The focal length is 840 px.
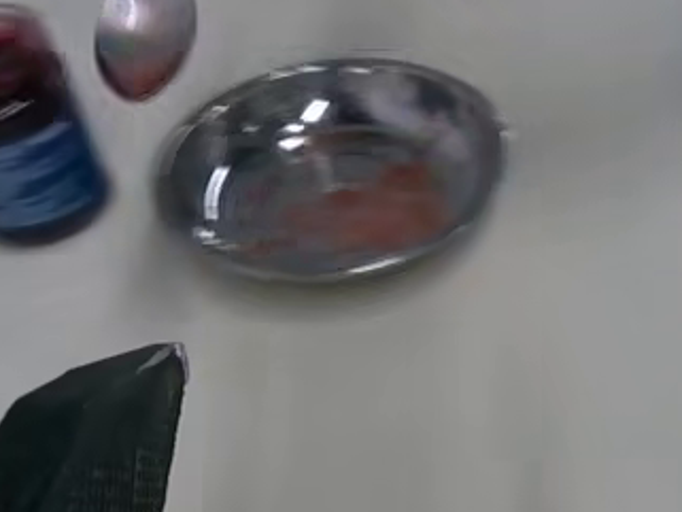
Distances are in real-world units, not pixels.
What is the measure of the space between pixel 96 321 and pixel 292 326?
74mm

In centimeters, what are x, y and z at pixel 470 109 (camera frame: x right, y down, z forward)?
(5.3, -6.0, 34.8)

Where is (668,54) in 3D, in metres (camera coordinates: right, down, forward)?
(0.160, -0.099, 0.409)

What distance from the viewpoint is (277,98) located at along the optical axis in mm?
379

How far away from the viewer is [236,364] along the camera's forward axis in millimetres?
293

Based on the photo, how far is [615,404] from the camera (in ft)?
0.857

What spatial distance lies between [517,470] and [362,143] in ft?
0.567

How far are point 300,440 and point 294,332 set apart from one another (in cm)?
4.7

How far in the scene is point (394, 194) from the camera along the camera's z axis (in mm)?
346

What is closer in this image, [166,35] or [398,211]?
[166,35]

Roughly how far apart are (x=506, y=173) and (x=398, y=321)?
0.093 metres

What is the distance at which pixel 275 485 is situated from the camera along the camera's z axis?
0.255m

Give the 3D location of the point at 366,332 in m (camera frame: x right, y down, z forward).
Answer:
(0.009, 0.027, 0.297)

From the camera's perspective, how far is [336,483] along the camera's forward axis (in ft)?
0.829

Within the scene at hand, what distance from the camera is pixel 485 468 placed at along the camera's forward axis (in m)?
0.250

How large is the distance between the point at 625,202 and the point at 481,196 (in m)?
0.062

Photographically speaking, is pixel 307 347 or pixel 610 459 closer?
pixel 610 459

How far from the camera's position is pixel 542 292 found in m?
0.301

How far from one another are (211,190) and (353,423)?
0.130m

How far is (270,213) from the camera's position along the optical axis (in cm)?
34.8

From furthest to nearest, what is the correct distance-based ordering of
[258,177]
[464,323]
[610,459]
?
[258,177], [464,323], [610,459]

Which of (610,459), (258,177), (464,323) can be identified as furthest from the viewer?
(258,177)

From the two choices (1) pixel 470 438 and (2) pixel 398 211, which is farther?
(2) pixel 398 211
